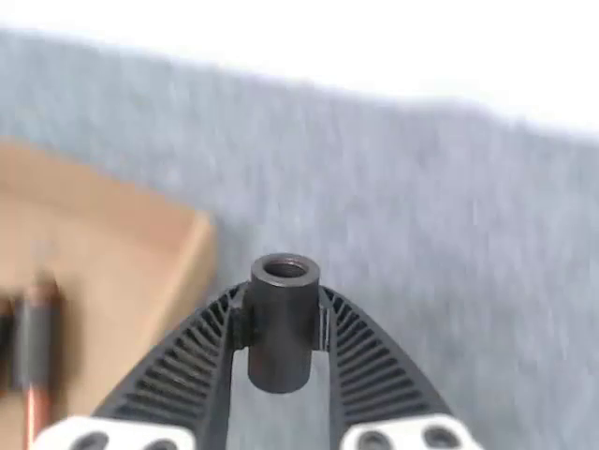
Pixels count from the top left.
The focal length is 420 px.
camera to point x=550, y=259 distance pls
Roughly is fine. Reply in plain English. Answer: In this image, the depth of point x=550, y=259 is roughly 10 inches.
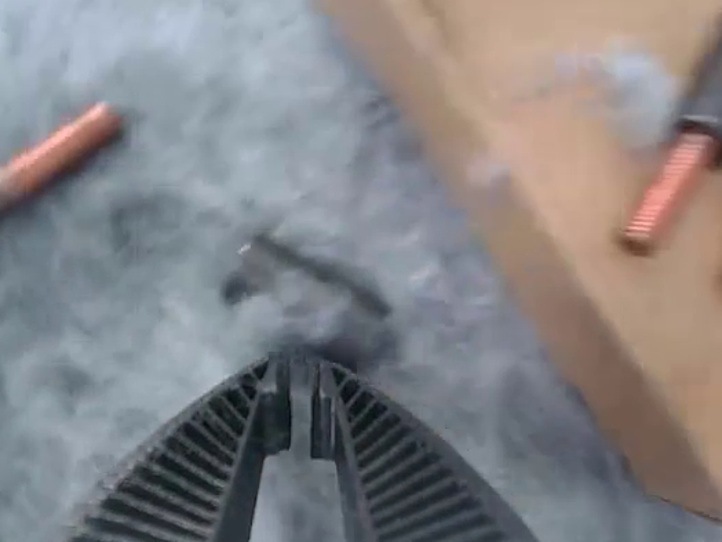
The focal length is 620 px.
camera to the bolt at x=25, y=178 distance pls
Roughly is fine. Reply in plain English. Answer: In this image, the depth of the bolt at x=25, y=178 is roughly 5 inches.
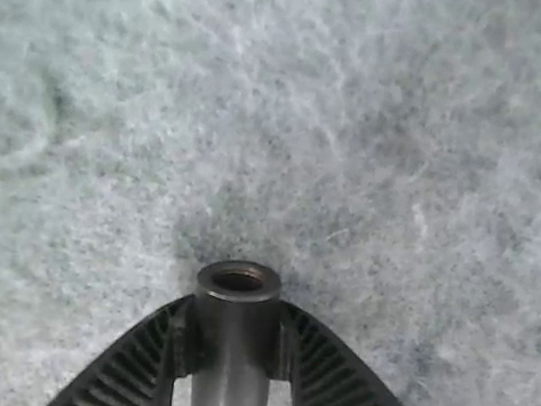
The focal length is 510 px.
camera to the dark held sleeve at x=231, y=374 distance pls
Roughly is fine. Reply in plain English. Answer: In this image, the depth of the dark held sleeve at x=231, y=374 is roughly 4 inches.
